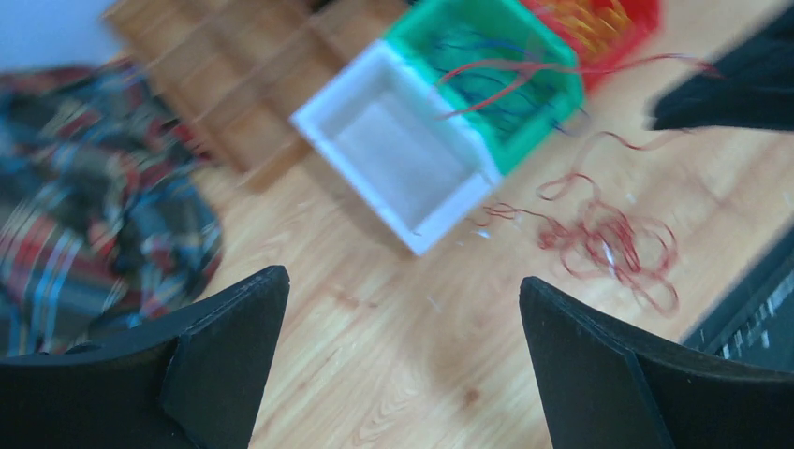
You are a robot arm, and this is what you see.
Robot self-check: advance 60 centimetres in gripper direction; still short of the red bin @ (635,30)? No.
gripper to the red bin @ (635,30): go left or go right? Right.
sideways offset the plaid cloth @ (111,226) vs gripper
Give it in cm. A rough figure will do. Don't use digits. Thirty-two centimetres left.
How far past the fingertips, in the pointing direction, is the plaid cloth @ (111,226) (cm)? A rough figure will do. Don't use digits. Nineteen centimetres.
